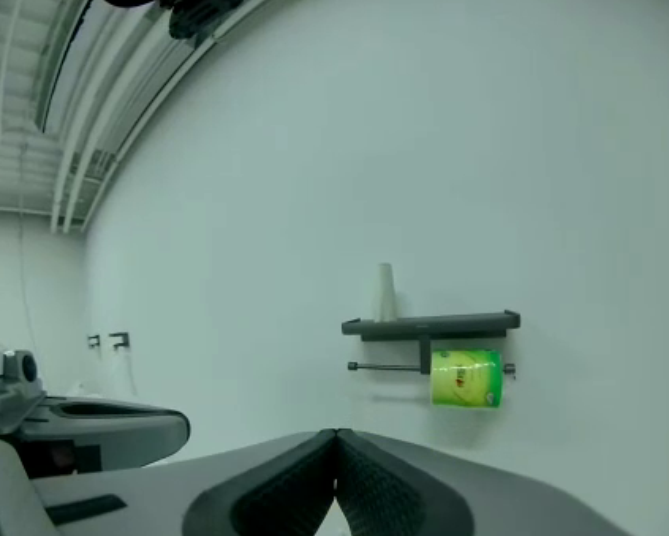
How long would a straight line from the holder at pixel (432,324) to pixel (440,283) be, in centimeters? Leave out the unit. 11.1
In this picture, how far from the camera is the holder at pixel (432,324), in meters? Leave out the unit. 0.332
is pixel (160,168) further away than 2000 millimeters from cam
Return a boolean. False
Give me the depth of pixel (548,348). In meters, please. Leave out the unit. 0.309
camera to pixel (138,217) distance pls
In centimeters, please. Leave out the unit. 119.6
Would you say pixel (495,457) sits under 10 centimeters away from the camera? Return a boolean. False
